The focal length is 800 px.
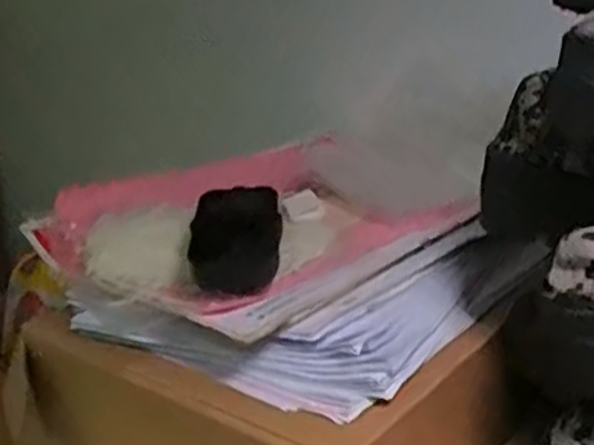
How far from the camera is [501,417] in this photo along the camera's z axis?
48.0 cm

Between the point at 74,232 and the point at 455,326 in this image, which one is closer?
the point at 455,326

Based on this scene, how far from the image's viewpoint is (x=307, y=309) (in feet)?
1.455

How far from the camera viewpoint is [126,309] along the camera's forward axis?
460mm

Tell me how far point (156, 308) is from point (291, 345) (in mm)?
81

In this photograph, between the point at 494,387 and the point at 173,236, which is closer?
the point at 494,387

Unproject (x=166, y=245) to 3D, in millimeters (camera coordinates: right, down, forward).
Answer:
(-86, 15, 535)

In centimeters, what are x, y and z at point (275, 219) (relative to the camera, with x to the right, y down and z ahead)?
(-1.3, -0.2, 48.0)

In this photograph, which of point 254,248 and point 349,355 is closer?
point 349,355

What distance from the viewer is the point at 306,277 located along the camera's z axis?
0.467 meters

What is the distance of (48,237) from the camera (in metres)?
0.529

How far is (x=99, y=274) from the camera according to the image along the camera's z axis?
1.634 ft

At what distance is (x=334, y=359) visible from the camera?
0.419m

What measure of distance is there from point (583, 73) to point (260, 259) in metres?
0.202

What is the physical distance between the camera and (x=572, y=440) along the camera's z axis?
0.387 meters

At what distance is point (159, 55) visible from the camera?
43.16 inches

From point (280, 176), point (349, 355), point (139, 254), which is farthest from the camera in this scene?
point (280, 176)

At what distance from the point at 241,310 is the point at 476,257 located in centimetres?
16.4

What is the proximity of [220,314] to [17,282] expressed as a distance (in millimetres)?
503

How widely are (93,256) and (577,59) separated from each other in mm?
315

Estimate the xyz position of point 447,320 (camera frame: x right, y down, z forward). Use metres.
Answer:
(0.088, 0.057, 0.466)

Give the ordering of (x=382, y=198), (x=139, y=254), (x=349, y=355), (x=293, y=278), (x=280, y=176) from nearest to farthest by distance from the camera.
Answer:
(x=349, y=355)
(x=293, y=278)
(x=139, y=254)
(x=280, y=176)
(x=382, y=198)

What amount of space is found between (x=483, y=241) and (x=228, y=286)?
0.176 m
